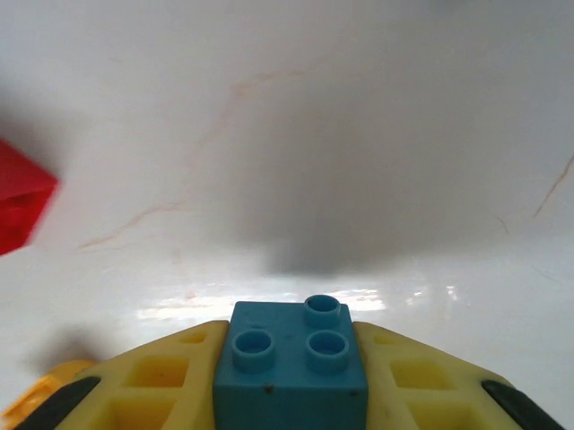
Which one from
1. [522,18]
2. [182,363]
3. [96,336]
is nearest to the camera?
[182,363]

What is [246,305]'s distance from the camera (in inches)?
3.74

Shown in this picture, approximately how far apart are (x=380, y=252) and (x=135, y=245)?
0.287 feet

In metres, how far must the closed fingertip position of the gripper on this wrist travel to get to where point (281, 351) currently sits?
0.016

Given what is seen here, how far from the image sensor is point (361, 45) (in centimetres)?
10.4

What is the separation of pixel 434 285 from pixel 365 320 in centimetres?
2.7

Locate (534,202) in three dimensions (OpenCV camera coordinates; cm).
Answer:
(7.9, -0.4, 11.0)

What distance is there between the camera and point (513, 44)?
100 mm

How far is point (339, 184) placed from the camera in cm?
11.5

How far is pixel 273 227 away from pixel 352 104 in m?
0.047

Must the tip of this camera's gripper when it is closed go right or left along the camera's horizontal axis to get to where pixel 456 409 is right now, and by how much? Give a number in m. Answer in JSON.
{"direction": "right", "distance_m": 0.027}

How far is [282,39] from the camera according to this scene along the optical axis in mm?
106

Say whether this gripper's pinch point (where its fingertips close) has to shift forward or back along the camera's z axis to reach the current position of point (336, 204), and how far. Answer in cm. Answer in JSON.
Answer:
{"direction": "forward", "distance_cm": 2.3}

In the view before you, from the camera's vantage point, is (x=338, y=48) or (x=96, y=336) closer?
(x=338, y=48)

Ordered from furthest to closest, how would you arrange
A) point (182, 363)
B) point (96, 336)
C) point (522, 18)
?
point (96, 336) > point (522, 18) > point (182, 363)

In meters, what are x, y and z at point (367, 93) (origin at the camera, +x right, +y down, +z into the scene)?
(0.025, -0.037, 0.107)

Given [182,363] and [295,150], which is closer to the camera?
[182,363]

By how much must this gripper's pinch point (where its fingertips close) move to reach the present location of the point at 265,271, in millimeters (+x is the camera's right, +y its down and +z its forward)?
(-9, -13, 32)

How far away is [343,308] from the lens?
3.58 inches

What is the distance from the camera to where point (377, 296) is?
0.124 meters

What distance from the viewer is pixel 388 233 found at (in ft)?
0.386

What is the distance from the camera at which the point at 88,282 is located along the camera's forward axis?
5.30 inches

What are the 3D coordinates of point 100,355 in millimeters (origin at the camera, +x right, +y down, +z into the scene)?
(-75, 57, 143)

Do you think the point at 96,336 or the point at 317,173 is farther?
the point at 96,336

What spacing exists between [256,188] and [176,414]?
0.248 feet

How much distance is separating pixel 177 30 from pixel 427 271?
0.369 feet

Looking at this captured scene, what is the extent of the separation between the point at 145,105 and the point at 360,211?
0.079m
